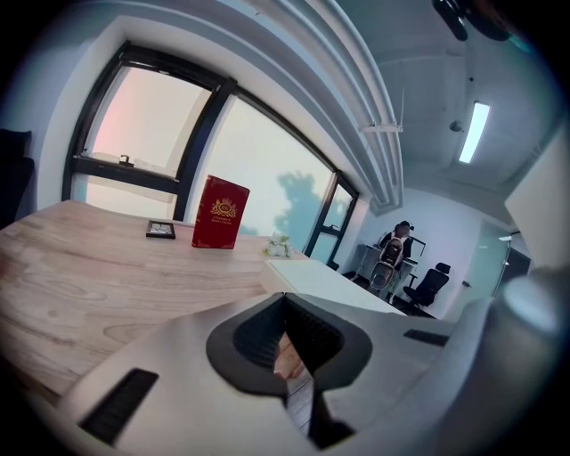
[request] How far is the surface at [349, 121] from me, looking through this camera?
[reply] ~103.3 cm
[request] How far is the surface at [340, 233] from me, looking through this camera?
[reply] ~242.9 cm
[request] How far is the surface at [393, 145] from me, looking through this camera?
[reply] ~102.6 cm
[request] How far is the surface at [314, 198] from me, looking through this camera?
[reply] ~174.6 cm
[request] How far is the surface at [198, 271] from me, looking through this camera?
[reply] ~33.4 cm
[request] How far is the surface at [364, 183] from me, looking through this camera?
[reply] ~180.9 cm
